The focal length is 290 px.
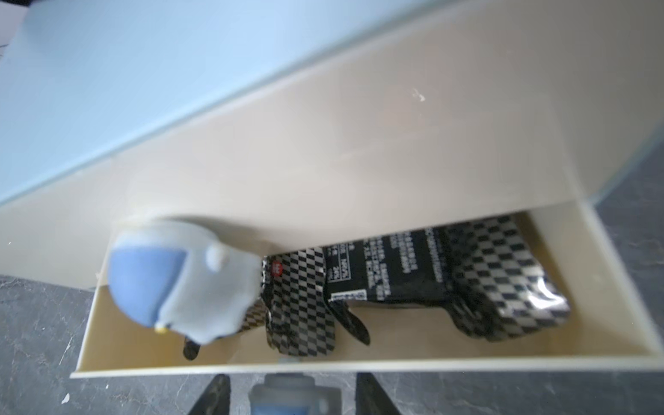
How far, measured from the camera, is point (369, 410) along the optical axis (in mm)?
78

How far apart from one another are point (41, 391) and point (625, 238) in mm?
461

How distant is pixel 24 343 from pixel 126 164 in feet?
1.386

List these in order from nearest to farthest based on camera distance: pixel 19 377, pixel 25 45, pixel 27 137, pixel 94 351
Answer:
pixel 27 137, pixel 25 45, pixel 94 351, pixel 19 377

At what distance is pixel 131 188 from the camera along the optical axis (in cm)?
4.9

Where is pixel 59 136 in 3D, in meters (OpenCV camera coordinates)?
(-0.053, -0.013, 0.049)

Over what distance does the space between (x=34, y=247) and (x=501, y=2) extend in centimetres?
10.6

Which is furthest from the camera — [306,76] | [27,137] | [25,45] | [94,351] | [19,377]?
[19,377]

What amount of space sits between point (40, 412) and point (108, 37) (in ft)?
1.185

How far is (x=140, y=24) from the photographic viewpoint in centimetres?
5.3

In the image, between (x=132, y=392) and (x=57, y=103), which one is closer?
(x=57, y=103)

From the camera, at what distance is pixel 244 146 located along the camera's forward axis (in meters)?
0.044

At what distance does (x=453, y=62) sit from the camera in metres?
0.039

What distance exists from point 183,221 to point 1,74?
89mm

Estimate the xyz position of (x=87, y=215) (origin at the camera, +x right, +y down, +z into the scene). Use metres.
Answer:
(-0.053, 0.002, 0.056)

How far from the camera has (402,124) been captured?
4.3cm

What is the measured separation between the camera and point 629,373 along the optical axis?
13.8 cm

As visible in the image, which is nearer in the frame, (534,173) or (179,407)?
(534,173)

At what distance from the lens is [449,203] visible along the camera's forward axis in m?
0.064

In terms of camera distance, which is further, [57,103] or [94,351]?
[94,351]

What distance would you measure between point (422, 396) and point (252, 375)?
0.343 feet

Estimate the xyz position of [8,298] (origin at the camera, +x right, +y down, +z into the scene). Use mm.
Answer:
(-431, 114, 323)

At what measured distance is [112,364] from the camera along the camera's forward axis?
114 mm
